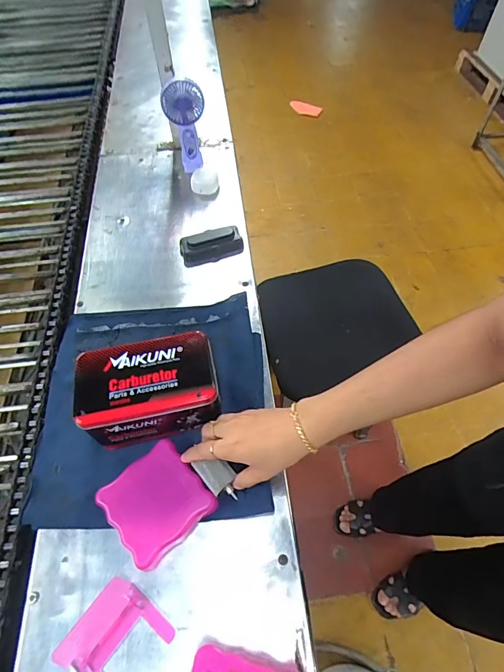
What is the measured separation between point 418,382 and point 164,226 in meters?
0.537

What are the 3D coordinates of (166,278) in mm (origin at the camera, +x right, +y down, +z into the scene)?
(-146, -98, 656)

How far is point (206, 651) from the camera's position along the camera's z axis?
14.10 inches

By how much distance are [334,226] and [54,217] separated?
4.302 feet

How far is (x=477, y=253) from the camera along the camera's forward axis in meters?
1.662

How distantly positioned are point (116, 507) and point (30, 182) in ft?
2.382

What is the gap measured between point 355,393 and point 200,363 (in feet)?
0.594

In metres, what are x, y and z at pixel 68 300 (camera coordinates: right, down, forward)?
(-0.317, -0.062, 0.660)

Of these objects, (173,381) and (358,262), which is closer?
(173,381)

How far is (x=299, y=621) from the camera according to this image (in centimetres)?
39.7

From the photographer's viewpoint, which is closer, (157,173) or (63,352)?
(63,352)

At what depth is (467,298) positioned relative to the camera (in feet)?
5.016

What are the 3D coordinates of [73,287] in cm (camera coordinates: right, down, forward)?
(-31.5, -8.5, 67.6)

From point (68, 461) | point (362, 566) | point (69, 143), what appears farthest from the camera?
point (362, 566)

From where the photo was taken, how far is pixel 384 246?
5.657 feet

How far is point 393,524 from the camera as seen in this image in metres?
0.990

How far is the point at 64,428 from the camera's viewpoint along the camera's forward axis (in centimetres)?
50.6

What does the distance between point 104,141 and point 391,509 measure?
3.626ft

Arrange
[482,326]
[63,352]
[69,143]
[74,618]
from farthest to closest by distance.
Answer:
[69,143], [63,352], [74,618], [482,326]

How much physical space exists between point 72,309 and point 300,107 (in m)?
2.065

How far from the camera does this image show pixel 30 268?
2.275 feet

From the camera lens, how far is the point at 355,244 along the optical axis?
1.733 metres

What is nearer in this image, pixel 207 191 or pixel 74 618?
pixel 74 618
